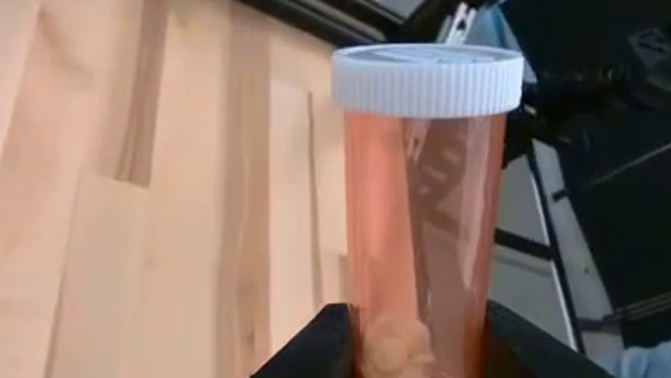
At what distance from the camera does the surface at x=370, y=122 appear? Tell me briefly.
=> Estimated at 3.1 in.
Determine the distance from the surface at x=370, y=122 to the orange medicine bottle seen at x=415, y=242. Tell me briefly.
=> Approximately 0.7 in.
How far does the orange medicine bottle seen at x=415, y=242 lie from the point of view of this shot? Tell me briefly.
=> Somewhere near 3.2 in.
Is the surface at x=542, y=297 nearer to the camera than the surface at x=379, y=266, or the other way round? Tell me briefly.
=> Going with the surface at x=379, y=266.
